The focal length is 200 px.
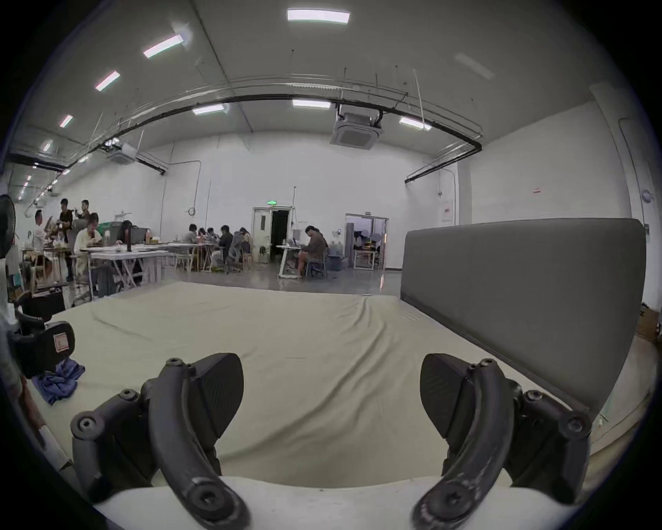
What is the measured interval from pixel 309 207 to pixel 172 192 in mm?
5976

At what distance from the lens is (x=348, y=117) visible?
321.1 centimetres

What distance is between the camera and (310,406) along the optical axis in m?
0.359

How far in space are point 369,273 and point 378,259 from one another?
49.80 inches

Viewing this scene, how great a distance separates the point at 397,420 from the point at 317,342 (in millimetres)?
415

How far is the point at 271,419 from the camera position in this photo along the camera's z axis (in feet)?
1.008

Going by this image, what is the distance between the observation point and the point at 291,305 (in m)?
1.081

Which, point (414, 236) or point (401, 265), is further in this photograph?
point (401, 265)

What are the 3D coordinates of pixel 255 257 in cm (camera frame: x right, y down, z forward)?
(-273.9, -29.3, 679.3)

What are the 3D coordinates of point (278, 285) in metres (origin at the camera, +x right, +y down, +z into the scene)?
(-1.040, 0.404, 3.749)

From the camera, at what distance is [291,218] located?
6906 millimetres

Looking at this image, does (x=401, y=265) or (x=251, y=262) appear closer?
(x=251, y=262)

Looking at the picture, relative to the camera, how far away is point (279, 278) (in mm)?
4475

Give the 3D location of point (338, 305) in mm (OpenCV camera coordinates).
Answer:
(46, 239, 1141)

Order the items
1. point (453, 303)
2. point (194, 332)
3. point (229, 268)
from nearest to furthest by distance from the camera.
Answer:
point (194, 332), point (453, 303), point (229, 268)

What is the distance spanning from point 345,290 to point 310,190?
4541 mm

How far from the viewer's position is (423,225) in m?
7.486

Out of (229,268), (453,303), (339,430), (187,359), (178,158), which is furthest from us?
(178,158)

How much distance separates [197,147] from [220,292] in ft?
28.074

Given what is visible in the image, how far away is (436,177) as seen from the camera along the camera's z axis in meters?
7.306

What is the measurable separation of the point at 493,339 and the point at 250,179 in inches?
309.24

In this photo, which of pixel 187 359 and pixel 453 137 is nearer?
pixel 187 359

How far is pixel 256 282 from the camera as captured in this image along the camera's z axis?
151.93 inches
